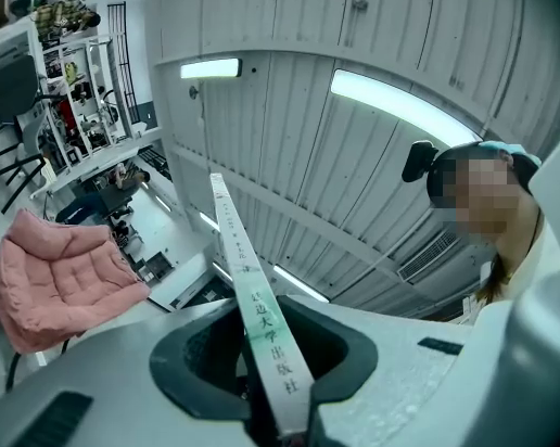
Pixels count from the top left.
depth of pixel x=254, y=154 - 230 centimetres
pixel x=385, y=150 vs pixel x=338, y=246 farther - pixel x=338, y=246
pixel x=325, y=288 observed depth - 327 centimetres
